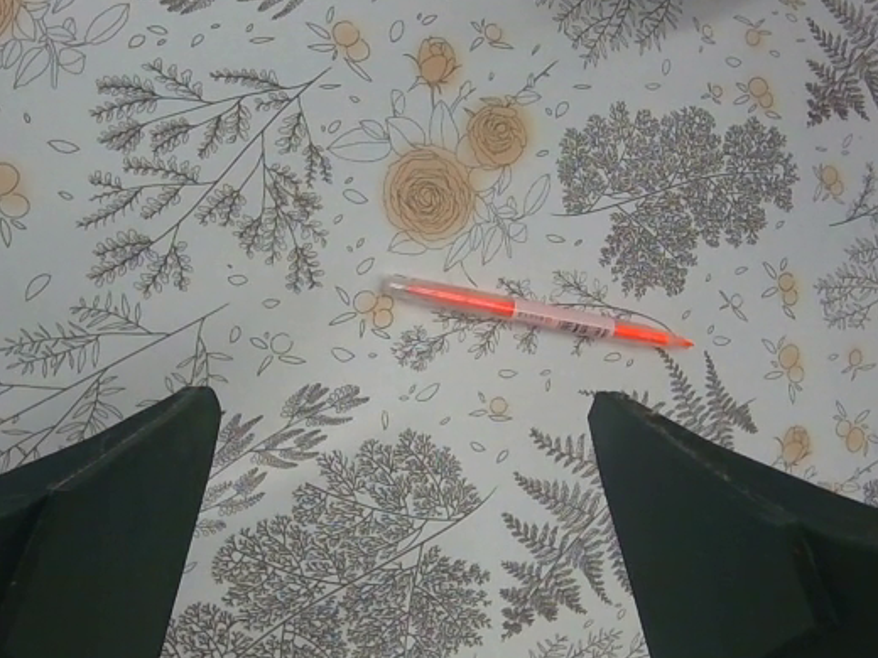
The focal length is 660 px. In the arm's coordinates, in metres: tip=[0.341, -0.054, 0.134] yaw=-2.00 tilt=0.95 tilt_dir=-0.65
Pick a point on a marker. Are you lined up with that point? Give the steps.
Marker: at (465, 301)
Where the gripper would land if lowered straight down: (321, 382)
Error right in the picture ≈ 0.058 m
Error up in the picture ≈ 0.033 m
Picture right, in the arm's axes = (cos(yaw), sin(yaw)) = (cos(-2.00), sin(-2.00)) = (-0.416, -0.909)
Picture up, in the arm's axes = (-sin(yaw), cos(yaw)) = (0.909, -0.416)
Move = error right × picture right + error up × picture up = 0.058 × (-0.416, -0.909) + 0.033 × (0.909, -0.416) = (0.006, -0.066) m
Target = tip + move = (0.341, -0.054) + (0.006, -0.066) = (0.347, -0.120) m
Distance to move = √(0.006² + (-0.066)²) = 0.066 m
Lined up (within 0.02 m)? 0.066 ≥ 0.02, so no
